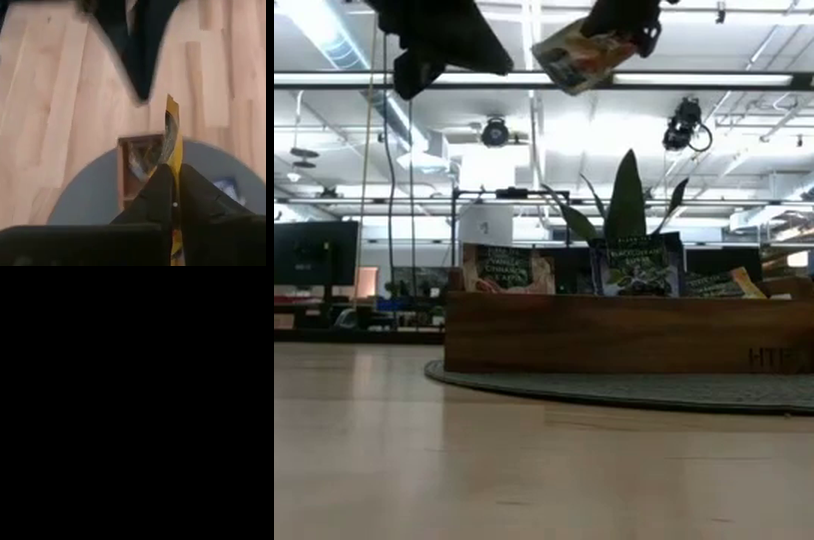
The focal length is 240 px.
What's the camera's distance to the surface at (x=77, y=224)? -> 36.8cm.
I'm trying to tell which is farther from the camera, the surface at (x=38, y=149) or the surface at (x=17, y=49). -> The surface at (x=17, y=49).
How far is the surface at (x=82, y=157) from where the picture was taken? -> 40.6cm.
From where this photo was taken, how far away is the surface at (x=214, y=154)? -> 37.1cm.
dist the surface at (x=236, y=50) to the surface at (x=214, y=154)? -> 20.7cm.
Is the surface at (x=236, y=50) nearer the camera than the surface at (x=29, y=239), or is it the reverse? -> The surface at (x=29, y=239).
Taking depth into account, what's the distance between the surface at (x=77, y=224) and the surface at (x=17, y=49)? -> 37.9cm.
